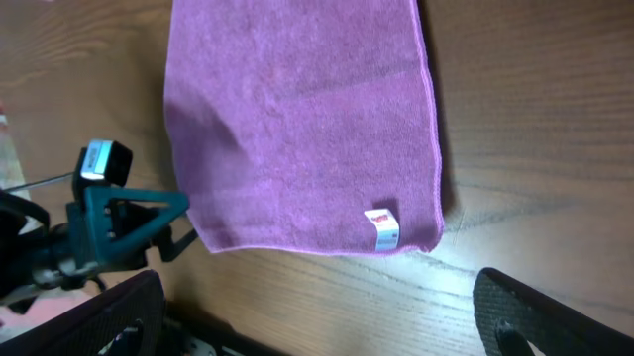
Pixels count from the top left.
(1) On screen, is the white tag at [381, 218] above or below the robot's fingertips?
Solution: Above
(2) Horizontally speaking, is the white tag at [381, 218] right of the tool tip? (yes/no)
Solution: Yes
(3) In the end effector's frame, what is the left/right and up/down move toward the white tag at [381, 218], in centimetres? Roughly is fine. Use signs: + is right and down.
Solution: 5, 6
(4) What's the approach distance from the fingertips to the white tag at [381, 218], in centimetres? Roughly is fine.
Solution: 14
